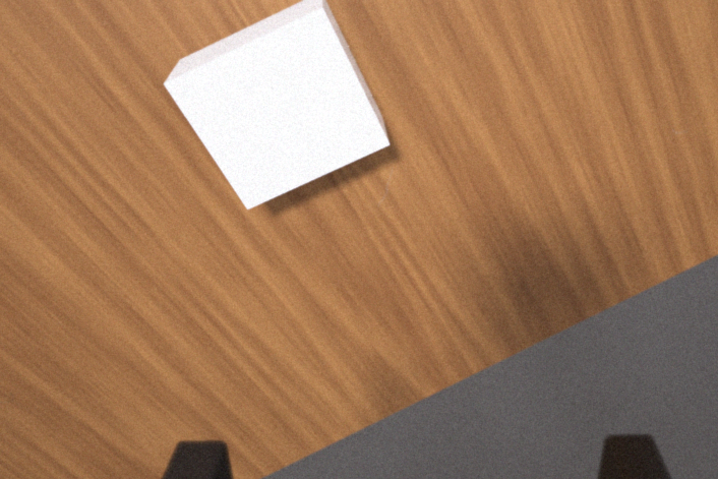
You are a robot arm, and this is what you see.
<question>Which is closest to the gripper fingers — the block or the surface at <308, 438>?
A: the block
B: the surface at <308, 438></question>
<answer>A</answer>
<question>Where does the surface at <155, 76> sit, left or right, with respect to the gripper?
A: right
B: left</question>
<answer>B</answer>
<question>How far from the tips of my gripper is the surface at <326, 323>?
A: 45.1 cm
B: 9.4 cm
C: 20.6 cm</question>
<answer>C</answer>
<question>camera to the surface at <155, 76> distance pls
A: 76.0 cm
B: 23.9 cm
C: 42.6 cm
D: 13.4 cm</question>
<answer>B</answer>
